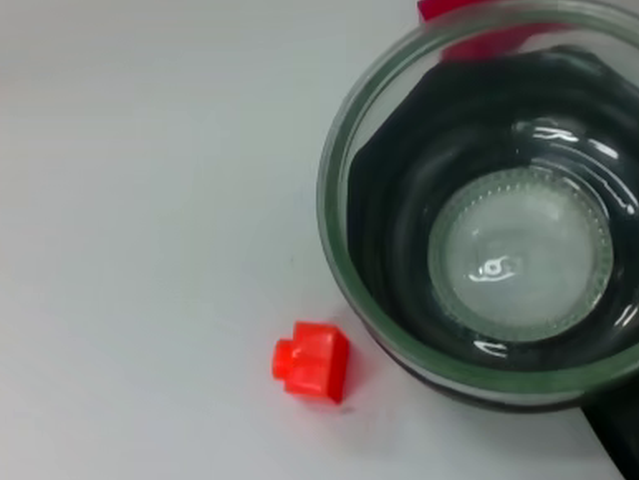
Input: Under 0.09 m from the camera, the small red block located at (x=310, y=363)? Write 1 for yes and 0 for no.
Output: 0
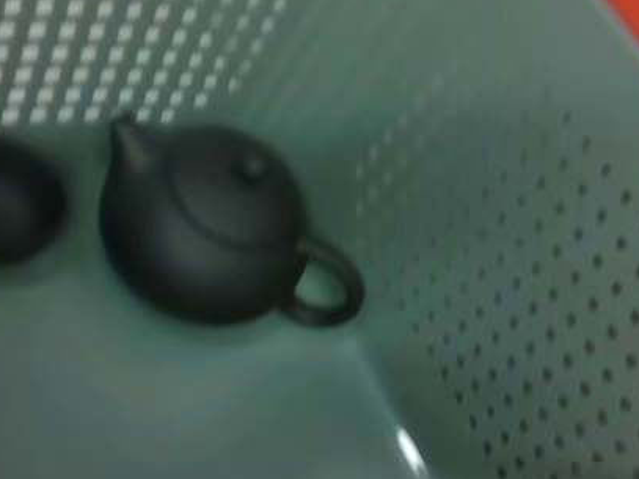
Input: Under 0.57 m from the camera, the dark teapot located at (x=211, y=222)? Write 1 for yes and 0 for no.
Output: 1
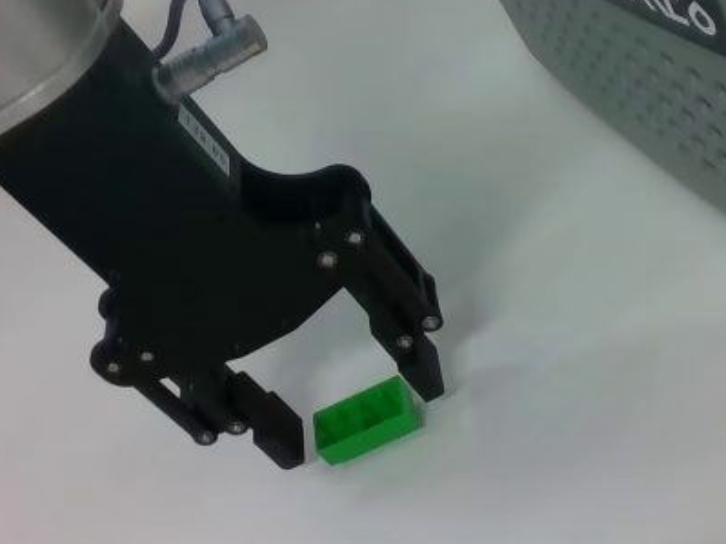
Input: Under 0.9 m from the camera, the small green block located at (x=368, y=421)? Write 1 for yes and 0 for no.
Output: 1
